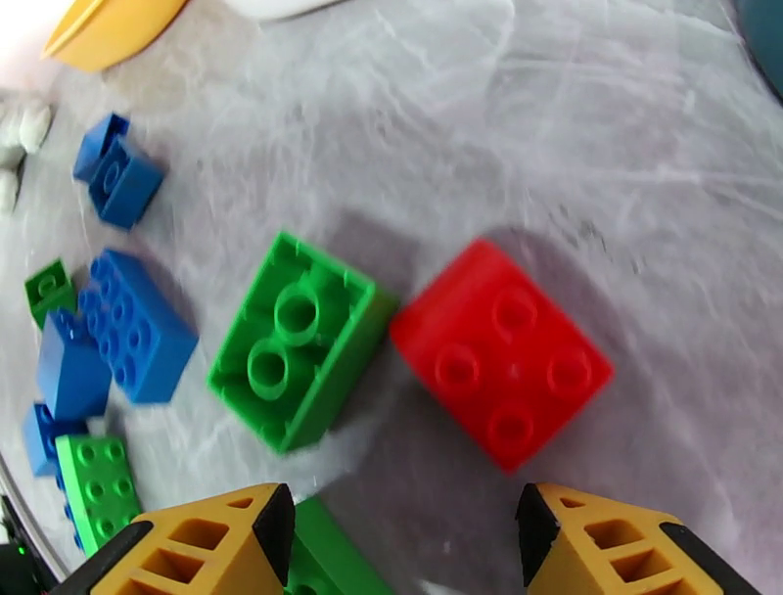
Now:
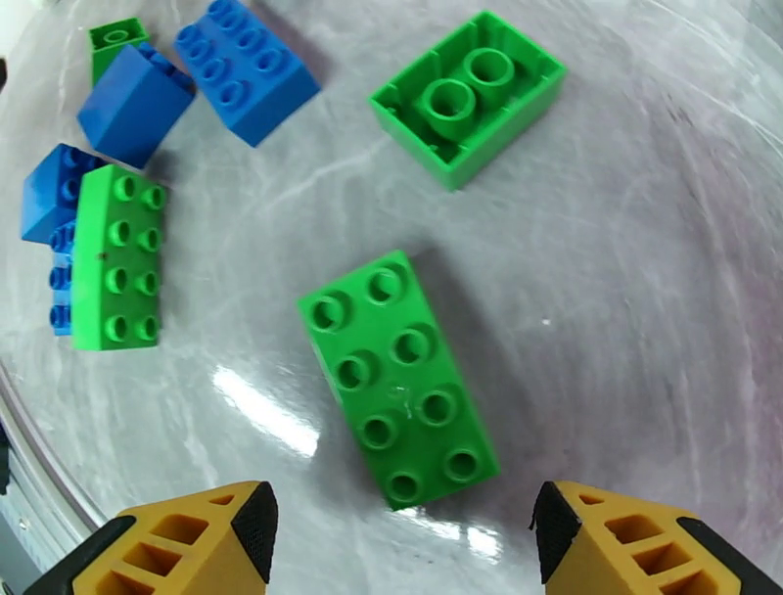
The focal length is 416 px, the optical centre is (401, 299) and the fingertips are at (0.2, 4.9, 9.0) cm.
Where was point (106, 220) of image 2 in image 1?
[79, 483]
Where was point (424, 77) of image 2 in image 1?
[249, 339]
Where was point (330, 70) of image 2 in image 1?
[200, 316]
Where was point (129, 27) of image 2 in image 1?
[56, 273]
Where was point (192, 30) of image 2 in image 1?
[85, 297]
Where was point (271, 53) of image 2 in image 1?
[135, 329]
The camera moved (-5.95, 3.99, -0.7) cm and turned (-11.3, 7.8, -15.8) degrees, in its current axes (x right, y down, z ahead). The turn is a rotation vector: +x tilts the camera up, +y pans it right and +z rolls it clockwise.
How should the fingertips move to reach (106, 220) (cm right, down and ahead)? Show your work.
Same point in image 1: (79, 483)
Lens distortion: too large to triangulate
Depth by eye ≈ 10.8 cm
Right of the camera ≈ -9.9 cm
Down from the camera ≈ -2.6 cm
From the fingertips = (right, down, depth) - fingertips = (-9.9, -2.6, 10.8) - (0.2, 4.9, 9.0) = (-10.1, -7.5, 1.8) cm
Between the fingers? no
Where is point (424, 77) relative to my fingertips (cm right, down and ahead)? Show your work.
Same point in image 1: (249, 339)
Lens distortion: small
Corrected for the turn = (249, 339) rotated by (11.3, -7.8, 15.8) degrees = (185, 203)
Shift in x = 185 - 424 = -239 px
Pixels from centre = 185 - 401 = -216 px
Depth = (focal length · move right - pixels from centre · move ahead) / shift = (416 · (-5.95) - (-216) · (-0.7)) / (-239) = (-2475.2 - 151.2) / (-239) = -2626.4 / (-239) = 11.0 cm
Right of the camera ≈ 0.7 cm
Down from the camera ≈ -6.6 cm
From the fingertips = (right, down, depth) - fingertips = (0.7, -6.6, 11.0) - (0.2, 4.9, 9.0) = (0.5, -11.5, 2.0) cm
Between the fingers? no
